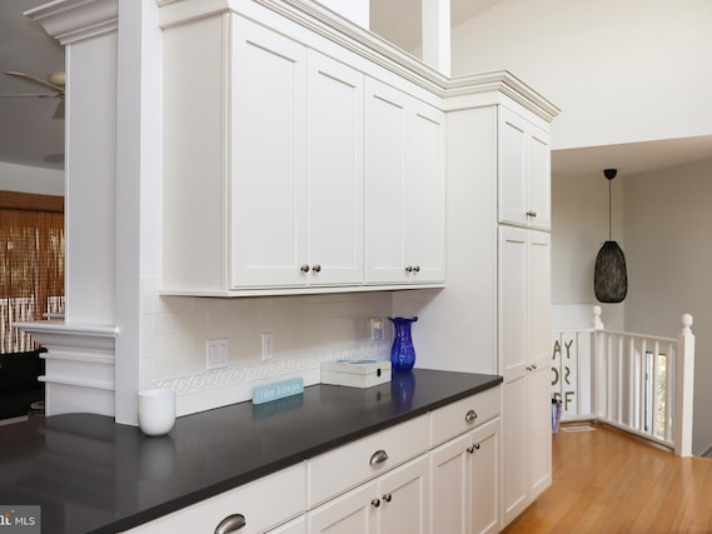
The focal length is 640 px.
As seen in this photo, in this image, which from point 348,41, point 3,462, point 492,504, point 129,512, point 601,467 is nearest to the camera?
point 129,512

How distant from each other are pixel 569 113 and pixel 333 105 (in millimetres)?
2968

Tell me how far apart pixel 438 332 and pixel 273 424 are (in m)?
1.42

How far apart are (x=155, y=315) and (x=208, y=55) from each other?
0.89 meters

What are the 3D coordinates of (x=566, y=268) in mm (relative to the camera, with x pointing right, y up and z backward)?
(2161, -13, -6565)

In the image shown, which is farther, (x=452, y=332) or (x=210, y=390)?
(x=452, y=332)

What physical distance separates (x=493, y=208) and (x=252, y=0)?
165cm

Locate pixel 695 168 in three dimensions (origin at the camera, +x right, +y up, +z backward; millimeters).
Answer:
(3130, 913, -5900)

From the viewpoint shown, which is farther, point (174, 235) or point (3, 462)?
point (174, 235)

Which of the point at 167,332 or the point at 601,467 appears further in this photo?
the point at 601,467

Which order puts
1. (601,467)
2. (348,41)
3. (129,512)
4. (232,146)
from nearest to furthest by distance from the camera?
1. (129,512)
2. (232,146)
3. (348,41)
4. (601,467)

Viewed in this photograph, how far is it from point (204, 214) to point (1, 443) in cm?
92

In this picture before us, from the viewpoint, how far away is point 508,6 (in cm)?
509

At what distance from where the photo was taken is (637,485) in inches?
162

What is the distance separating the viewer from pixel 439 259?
10.9 ft

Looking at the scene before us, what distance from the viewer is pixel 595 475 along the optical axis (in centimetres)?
431

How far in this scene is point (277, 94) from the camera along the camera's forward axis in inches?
87.6

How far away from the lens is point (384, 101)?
2.84m

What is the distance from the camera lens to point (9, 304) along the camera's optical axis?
20.4 ft

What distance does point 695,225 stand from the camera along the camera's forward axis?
5927 millimetres

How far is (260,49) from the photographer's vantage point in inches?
85.0

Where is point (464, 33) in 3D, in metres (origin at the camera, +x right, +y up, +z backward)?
(0.90, 1.93, -5.26)

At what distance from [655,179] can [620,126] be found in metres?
1.99
